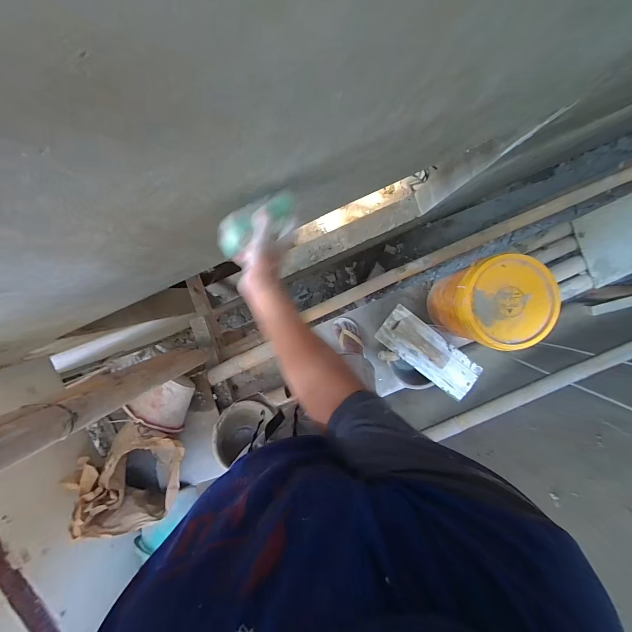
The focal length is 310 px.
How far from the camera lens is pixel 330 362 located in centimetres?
42.8

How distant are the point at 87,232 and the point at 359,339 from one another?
988 millimetres

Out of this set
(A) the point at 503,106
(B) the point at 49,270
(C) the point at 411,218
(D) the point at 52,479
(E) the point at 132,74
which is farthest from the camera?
(C) the point at 411,218

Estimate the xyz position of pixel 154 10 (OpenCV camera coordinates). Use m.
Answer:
(-0.098, -0.184, 0.185)

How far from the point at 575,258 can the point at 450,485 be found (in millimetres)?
1410

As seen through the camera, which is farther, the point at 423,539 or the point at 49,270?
the point at 49,270

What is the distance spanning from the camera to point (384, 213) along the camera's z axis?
204.8 cm

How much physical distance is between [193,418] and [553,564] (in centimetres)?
118.0

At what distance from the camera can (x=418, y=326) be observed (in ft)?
3.60

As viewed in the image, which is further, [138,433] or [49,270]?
[138,433]

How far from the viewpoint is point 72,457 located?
1045 millimetres

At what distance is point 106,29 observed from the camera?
18.3 centimetres

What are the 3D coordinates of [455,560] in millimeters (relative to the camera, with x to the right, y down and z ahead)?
(86, 151, 189)

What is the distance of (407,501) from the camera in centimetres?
22.8

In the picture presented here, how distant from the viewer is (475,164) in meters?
1.27

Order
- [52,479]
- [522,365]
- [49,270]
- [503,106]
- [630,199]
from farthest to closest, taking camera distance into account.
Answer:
[522,365]
[630,199]
[52,479]
[503,106]
[49,270]

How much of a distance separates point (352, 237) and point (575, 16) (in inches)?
66.15

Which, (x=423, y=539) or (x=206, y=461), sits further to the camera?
(x=206, y=461)

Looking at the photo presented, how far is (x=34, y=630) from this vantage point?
777 millimetres

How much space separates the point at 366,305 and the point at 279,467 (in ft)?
3.24

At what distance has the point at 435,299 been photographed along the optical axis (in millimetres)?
1189

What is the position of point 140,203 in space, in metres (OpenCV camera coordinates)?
(-0.220, -0.141, 0.385)

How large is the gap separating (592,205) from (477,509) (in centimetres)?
152.7
